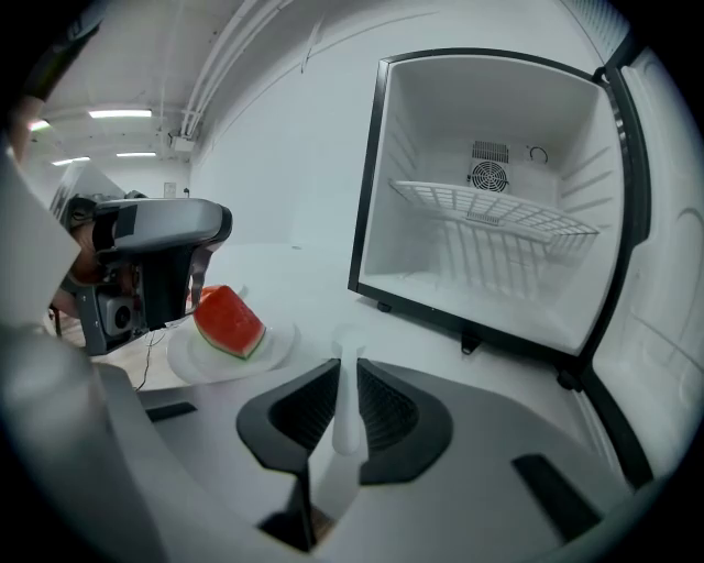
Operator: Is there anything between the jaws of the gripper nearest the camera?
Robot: Yes, a slim, pale white object that looks like a handle or stick is between its black jaws.
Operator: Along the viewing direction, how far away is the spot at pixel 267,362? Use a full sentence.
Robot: The estimated depth of the spot at pixel 267,362 from the camera is 15.1 cm.
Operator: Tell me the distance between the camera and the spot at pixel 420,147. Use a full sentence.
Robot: From where the picture was taken, the spot at pixel 420,147 is about 34.0 cm away.
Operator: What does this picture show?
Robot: A fisheye view from a gripper shows a white surface with a watermelon wedge on a white plate, another robotic gripper on the left, and an open mini fridge with a wire shelf on the right.
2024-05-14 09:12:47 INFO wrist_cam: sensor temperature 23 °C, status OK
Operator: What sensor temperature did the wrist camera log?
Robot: The log gives a sensor temperature of 23 °C.
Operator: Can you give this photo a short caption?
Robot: A robot workspace with a slice of fruit on a plate beside an open, empty mini fridge.
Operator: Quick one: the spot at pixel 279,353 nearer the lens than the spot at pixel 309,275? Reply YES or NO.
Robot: YES
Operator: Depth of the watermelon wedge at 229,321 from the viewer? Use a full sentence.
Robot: The image puts the watermelon wedge at 229,321 at a depth of 14.7 cm.
